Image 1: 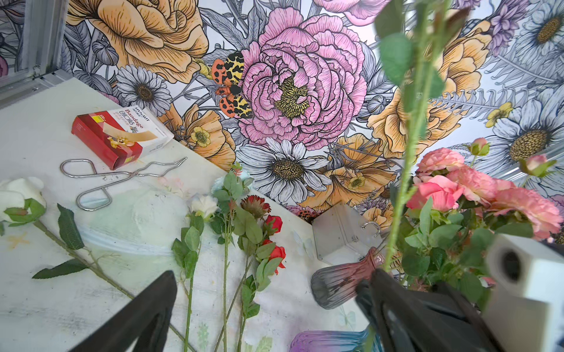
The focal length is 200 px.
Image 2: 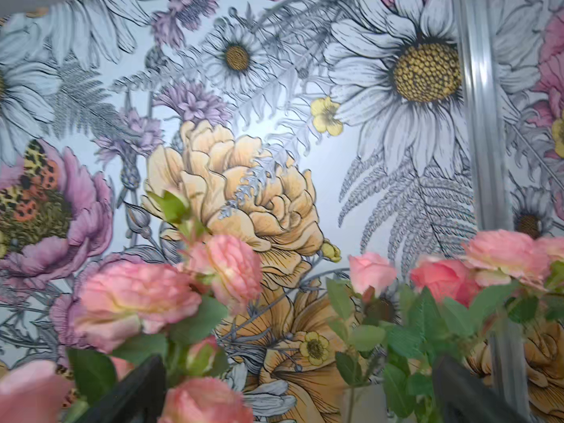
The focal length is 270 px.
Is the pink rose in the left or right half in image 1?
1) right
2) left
1) right
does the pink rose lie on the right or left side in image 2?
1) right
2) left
2) left
